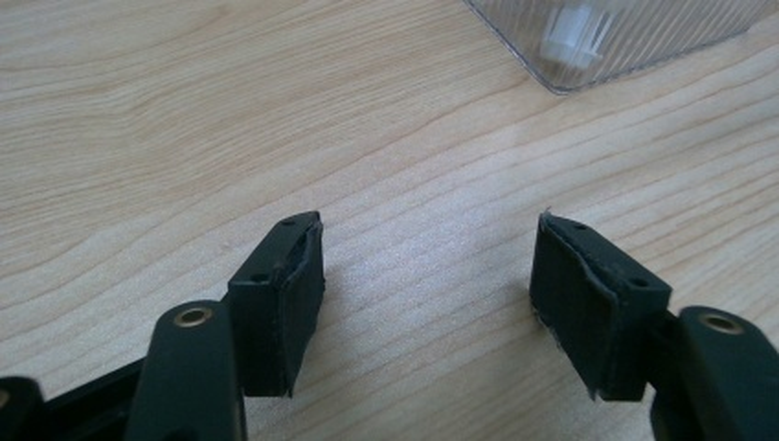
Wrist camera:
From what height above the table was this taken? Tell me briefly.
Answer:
It's 10.3 centimetres up.
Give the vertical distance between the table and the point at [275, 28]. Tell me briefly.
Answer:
It's 0.0 centimetres up.
